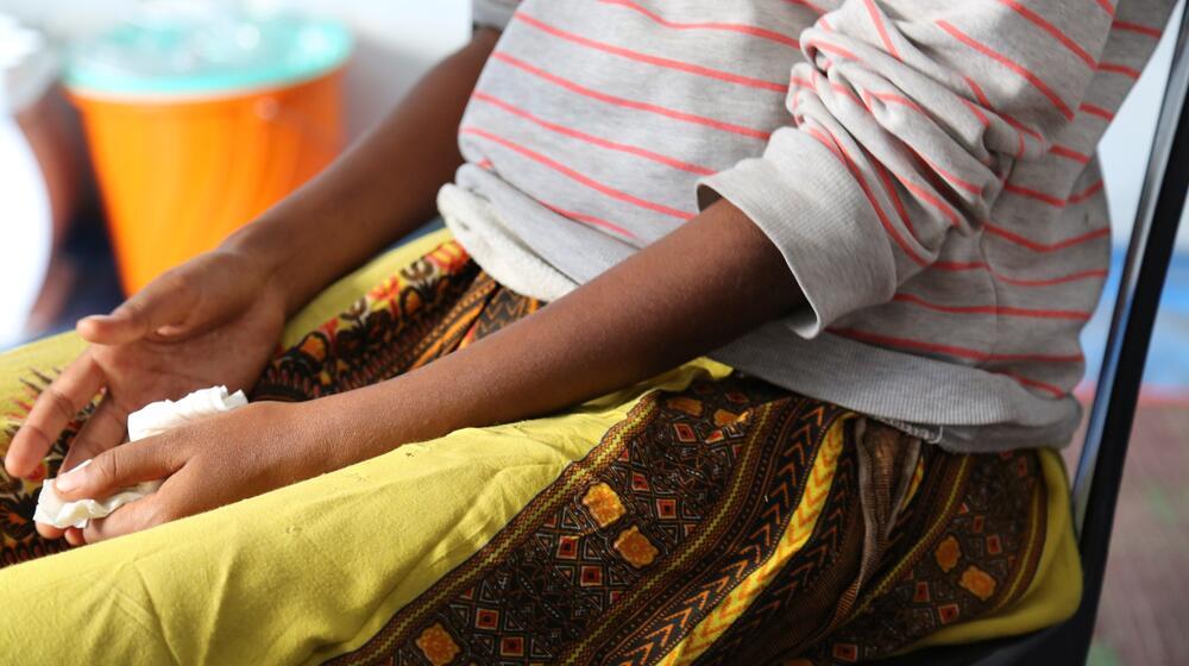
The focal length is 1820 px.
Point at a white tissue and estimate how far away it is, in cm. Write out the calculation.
Position in the image: (136, 429)
Endpoints: (45, 522), (226, 387)
Apparent span = sqrt((226 - 45)^2 + (522 - 387)^2) = 226 px
Actual span: about 11.2 cm
Depth = focal length * actual span / apparent span = 1820 * 11.2 / 226 = 90.2 cm
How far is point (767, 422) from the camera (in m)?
0.911
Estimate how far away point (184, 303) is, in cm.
100.5
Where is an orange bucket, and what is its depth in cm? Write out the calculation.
Position in the image: (201, 157)
Endpoints: (104, 195), (339, 102)
Apparent span = sqrt((339 - 104)^2 + (195 - 102)^2) = 253 px
Actual span: about 28.7 cm
Depth = focal length * actual span / apparent span = 1820 * 28.7 / 253 = 206.5 cm
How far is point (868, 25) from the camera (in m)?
0.913
